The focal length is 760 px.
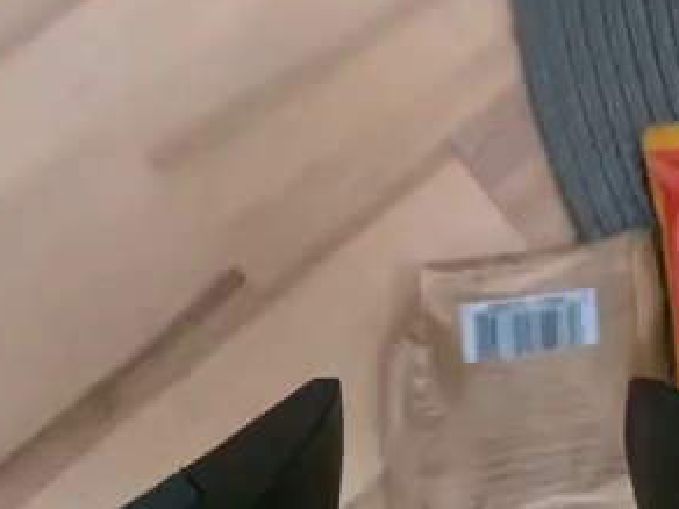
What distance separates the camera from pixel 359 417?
0.157 meters

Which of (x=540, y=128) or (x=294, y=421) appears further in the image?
(x=540, y=128)

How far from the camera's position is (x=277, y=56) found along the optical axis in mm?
158

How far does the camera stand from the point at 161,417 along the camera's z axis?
6.03 inches

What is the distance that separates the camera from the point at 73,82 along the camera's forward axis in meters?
0.154

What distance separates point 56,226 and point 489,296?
88mm

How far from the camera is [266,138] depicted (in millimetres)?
157

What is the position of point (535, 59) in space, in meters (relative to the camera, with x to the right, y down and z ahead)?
(0.043, -0.043, 0.162)

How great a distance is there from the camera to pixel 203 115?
0.156 metres

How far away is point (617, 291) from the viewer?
0.163 meters

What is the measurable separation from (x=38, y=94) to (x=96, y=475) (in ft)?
0.246

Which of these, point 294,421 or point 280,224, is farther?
point 280,224

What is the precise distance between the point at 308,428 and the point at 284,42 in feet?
0.312

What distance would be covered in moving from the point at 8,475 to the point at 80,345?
0.093ft

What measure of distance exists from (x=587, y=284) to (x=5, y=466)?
124 millimetres

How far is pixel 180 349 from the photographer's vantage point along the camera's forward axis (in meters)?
0.154

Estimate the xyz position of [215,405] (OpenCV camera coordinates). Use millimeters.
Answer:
(-25, 31, 154)

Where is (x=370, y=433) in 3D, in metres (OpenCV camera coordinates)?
(0.007, 0.038, 0.157)

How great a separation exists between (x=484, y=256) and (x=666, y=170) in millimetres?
45

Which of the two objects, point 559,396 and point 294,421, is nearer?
point 294,421

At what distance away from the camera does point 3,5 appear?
6.02 inches
